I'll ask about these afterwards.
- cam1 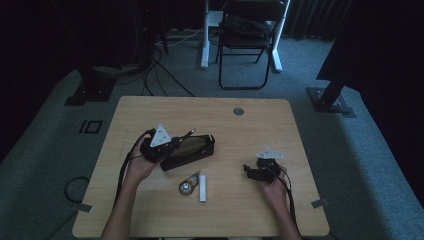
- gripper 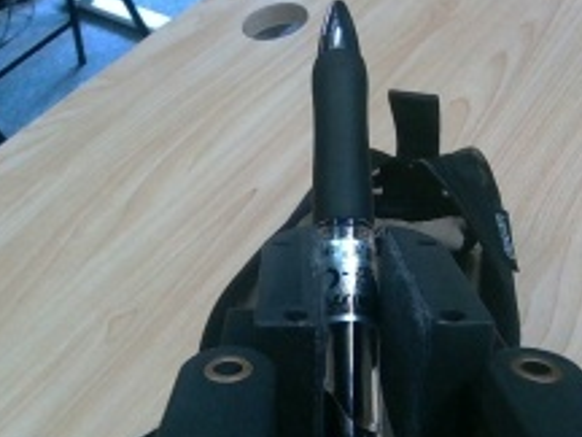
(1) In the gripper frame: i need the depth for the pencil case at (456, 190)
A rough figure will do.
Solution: 20 centimetres.
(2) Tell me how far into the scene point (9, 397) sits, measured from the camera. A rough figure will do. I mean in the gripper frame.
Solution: 26 centimetres.
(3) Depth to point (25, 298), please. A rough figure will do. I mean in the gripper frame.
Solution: 30 centimetres.
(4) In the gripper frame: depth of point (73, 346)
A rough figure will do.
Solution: 28 centimetres.
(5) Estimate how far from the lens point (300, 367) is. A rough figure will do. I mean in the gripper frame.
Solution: 8 centimetres.
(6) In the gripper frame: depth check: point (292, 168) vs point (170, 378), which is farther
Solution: Point (292, 168).
